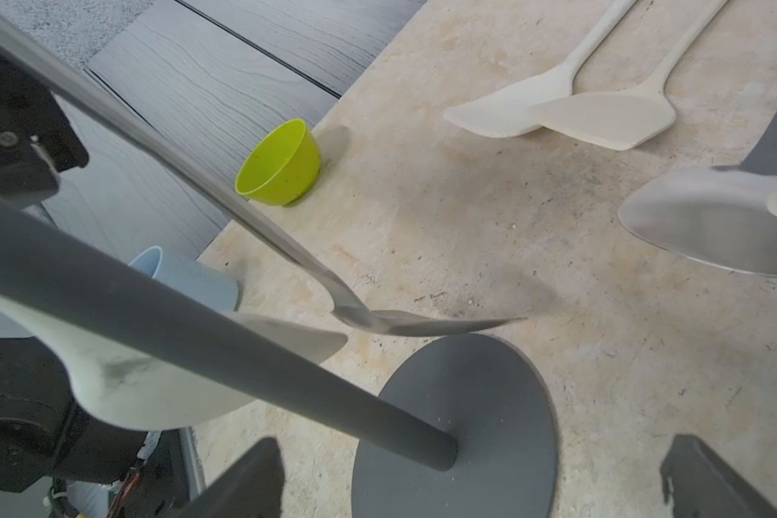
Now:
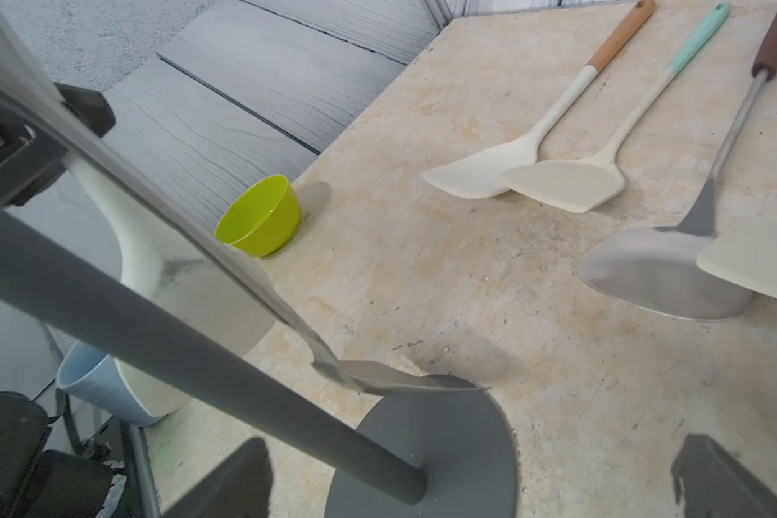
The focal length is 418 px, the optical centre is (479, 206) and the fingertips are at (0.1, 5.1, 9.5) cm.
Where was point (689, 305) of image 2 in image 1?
[751, 257]
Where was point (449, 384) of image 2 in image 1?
[474, 340]
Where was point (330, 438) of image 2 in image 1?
[349, 407]
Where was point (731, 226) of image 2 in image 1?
out of view
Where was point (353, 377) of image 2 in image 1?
[379, 317]
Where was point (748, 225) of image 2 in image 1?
out of view
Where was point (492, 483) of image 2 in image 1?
[528, 446]
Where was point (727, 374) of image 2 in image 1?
out of view
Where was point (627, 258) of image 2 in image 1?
[676, 202]
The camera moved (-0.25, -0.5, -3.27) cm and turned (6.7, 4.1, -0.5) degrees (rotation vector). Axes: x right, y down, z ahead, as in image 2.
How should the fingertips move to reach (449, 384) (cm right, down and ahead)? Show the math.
Same point in image 1: (474, 340)
Lens distortion: small, but non-square pixels can throw off triangulation
Depth ≈ 30.0 cm
Right of the camera ≈ -2.1 cm
Down from the camera ≈ 11.9 cm
Offset = (right, down, depth) − fingertips = (-2.1, 11.9, 30.0) − (0.1, 5.1, 9.5) = (-2.2, 6.8, 20.5) cm
Would the fingertips close on that exact spot? no
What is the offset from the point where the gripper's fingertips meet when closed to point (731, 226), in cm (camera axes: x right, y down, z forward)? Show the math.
Same point in image 1: out of view, so can't triangulate
Depth ≈ 26.1 cm
Right of the camera ≈ 15.8 cm
Down from the camera ≈ 1.1 cm
Offset = (right, down, depth) − fingertips = (15.8, 1.1, 26.1) − (0.1, 5.1, 9.5) = (15.7, -4.0, 16.6) cm
Would the fingertips close on that exact spot? no
